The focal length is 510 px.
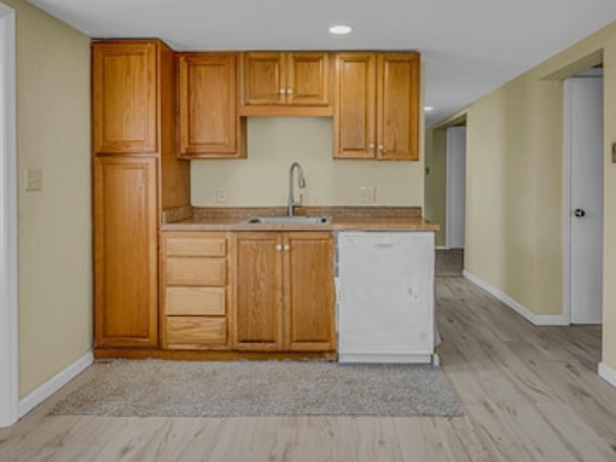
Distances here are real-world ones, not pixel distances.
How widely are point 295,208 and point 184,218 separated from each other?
2.86ft

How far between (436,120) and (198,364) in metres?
5.67

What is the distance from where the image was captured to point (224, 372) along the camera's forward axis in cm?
346

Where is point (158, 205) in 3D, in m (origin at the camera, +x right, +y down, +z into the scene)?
(-1.04, -0.19, 3.54)

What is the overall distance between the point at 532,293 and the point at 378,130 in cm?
205

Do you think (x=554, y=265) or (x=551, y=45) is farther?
(x=554, y=265)

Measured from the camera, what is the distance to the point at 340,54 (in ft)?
12.1

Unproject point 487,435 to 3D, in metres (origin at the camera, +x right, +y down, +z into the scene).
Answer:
(0.89, 1.00, 2.62)

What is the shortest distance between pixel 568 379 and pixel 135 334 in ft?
9.40

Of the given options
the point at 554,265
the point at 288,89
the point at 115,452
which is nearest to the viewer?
the point at 115,452

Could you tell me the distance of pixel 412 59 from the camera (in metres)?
3.68

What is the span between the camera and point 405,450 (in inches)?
98.0

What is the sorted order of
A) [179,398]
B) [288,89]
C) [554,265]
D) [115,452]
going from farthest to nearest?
[554,265] → [288,89] → [179,398] → [115,452]

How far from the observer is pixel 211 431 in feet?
8.87

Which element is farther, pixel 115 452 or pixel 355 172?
pixel 355 172

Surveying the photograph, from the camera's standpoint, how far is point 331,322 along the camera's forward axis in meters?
3.58

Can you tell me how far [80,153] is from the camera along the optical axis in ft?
11.1

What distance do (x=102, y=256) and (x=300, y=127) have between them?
177 cm

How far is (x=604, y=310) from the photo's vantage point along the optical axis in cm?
329

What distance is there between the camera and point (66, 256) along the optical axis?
10.8 ft

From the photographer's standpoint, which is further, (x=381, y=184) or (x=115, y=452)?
(x=381, y=184)

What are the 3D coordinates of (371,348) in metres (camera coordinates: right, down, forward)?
(0.43, 0.78, 3.54)

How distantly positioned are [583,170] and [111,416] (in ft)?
12.9
